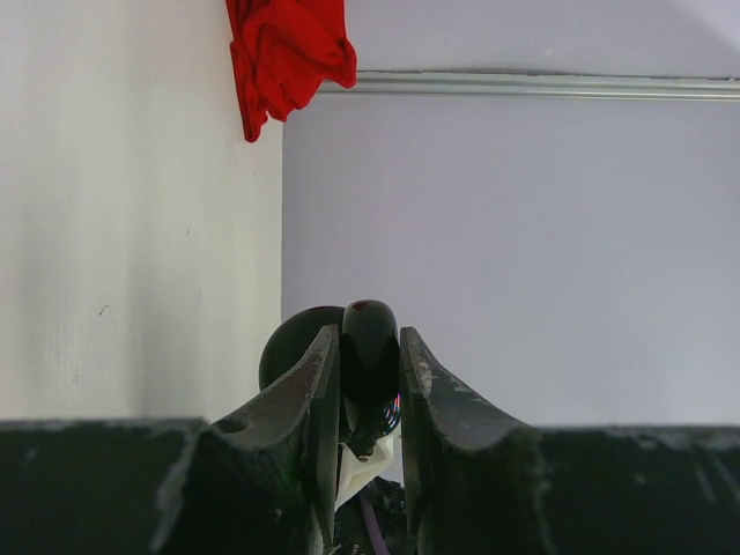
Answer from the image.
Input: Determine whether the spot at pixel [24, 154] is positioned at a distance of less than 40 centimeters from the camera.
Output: Yes
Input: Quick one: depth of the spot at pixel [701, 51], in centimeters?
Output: Looks like 71 centimeters.
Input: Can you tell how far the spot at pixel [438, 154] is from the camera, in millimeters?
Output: The spot at pixel [438, 154] sits about 799 millimeters away.
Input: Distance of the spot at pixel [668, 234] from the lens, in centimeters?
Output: Roughly 80 centimeters from the viewpoint.
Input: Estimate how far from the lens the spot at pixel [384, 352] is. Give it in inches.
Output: Estimated at 5 inches.
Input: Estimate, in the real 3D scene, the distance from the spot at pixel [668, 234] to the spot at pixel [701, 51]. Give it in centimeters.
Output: Somewhere around 30 centimeters.
